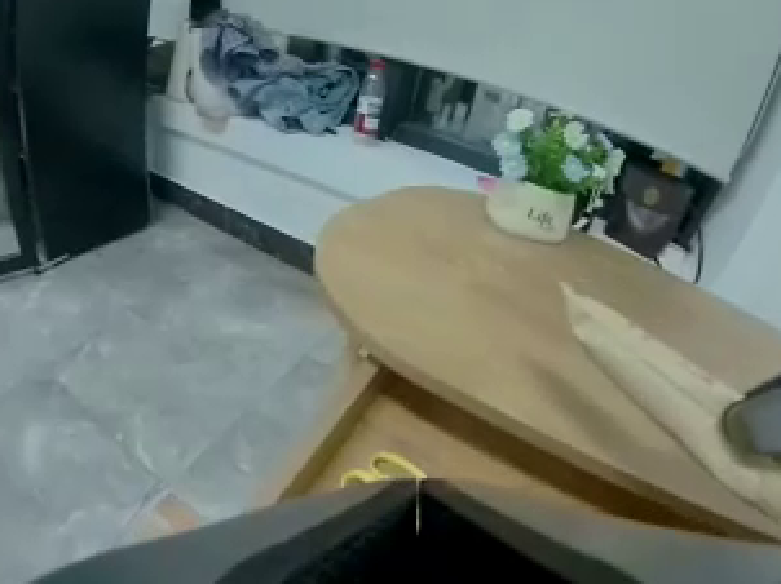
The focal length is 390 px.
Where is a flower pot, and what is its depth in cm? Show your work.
Pixel: (523, 210)
Opposite edges: (486, 200), (569, 221)
Size in pixels = √((569 - 486)² + (221 - 200)²) = 86 px
Physical size ≈ 12.4 cm
Distance = focal length · physical size / size in pixels = 390 · 12.4 / 86 = 56.2 cm
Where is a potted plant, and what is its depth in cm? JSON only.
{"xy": [552, 164], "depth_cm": 48.4}
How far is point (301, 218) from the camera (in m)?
1.067
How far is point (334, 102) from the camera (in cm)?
112.1
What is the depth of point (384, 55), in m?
0.995
